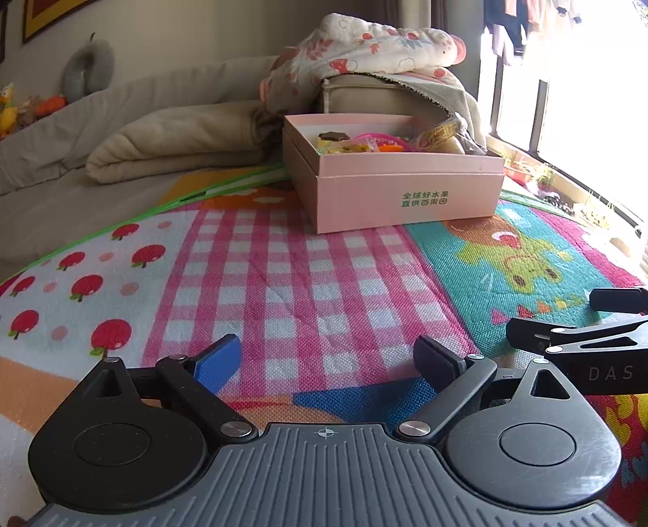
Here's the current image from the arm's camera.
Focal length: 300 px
Distance of pixel (197, 163) from the lens? Answer: That's 22.7 inches.
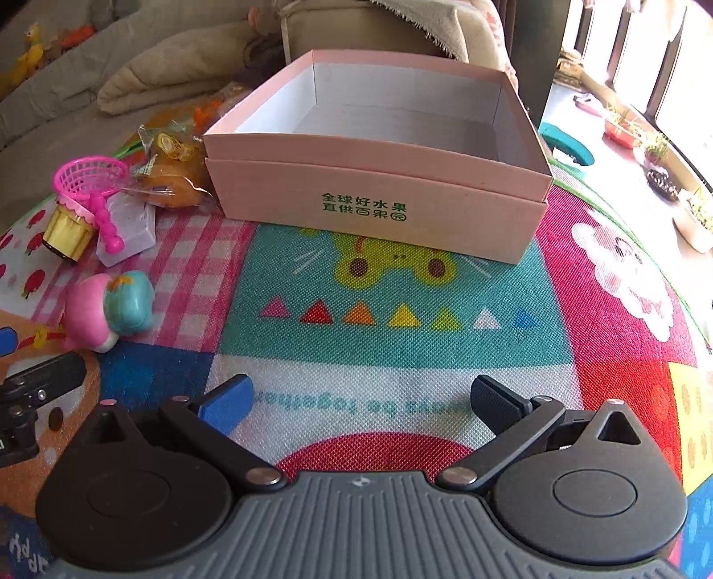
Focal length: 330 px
Distance of pixel (391, 179) from the lens? Answer: That's 6.4 inches.
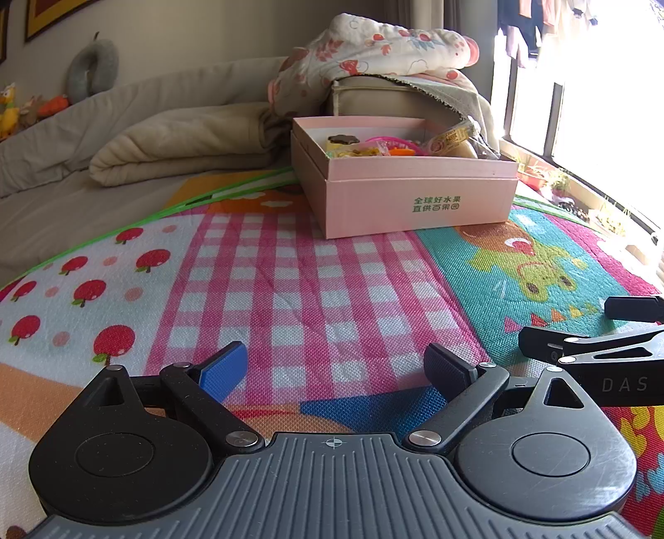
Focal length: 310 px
Distance of pixel (585, 145) from the lens? Answer: That's 62.1 inches.
